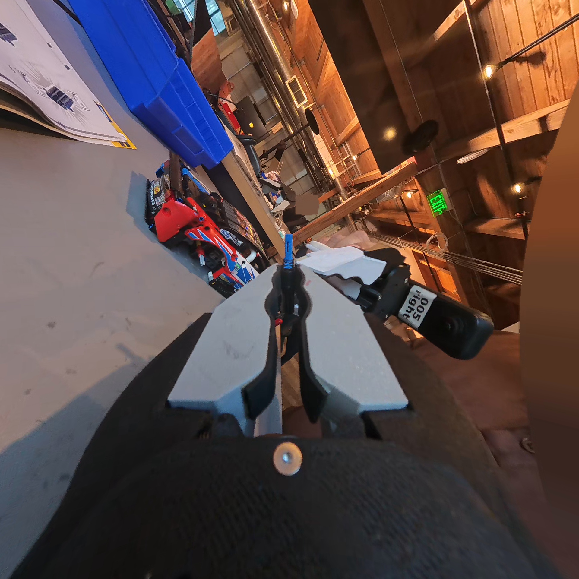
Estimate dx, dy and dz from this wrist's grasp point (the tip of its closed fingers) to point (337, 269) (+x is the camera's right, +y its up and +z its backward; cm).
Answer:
(3.6, 0.0, -3.1)

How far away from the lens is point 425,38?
3080mm

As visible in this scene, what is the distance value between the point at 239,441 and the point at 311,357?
0.106 feet

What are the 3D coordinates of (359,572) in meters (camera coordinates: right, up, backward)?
(0.011, -0.043, -0.037)

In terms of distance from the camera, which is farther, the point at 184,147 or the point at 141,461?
the point at 184,147

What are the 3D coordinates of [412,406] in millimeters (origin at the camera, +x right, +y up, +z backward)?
(32, -31, -64)

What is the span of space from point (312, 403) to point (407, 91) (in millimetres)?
4640

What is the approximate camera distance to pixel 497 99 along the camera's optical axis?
8.975ft

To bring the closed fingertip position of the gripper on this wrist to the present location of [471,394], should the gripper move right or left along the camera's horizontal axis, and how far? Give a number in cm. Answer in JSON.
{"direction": "right", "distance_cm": 18.6}

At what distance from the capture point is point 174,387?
2.67 inches

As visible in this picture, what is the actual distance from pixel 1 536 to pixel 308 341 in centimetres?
10.9

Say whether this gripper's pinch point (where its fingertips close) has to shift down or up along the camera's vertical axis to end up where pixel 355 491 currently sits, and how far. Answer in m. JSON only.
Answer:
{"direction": "down", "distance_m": 0.053}

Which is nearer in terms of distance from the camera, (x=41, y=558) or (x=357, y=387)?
(x=41, y=558)

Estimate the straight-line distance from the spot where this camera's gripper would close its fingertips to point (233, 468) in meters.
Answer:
0.116

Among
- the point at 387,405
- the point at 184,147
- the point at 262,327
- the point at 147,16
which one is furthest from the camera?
the point at 184,147

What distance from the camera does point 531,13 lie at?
2098mm

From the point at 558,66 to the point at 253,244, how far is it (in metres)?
3.550

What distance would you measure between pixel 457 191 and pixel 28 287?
4.862 m

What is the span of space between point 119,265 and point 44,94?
166 mm

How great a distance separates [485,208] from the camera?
369.0 cm

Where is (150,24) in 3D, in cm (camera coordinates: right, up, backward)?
(-20.0, 37.9, -34.8)

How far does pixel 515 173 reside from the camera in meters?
2.989

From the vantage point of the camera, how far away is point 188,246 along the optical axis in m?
0.297

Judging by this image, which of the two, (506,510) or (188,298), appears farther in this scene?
(188,298)

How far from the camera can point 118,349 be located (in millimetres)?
141

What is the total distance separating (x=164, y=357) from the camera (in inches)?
3.02

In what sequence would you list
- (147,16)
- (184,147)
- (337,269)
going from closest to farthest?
1. (337,269)
2. (147,16)
3. (184,147)
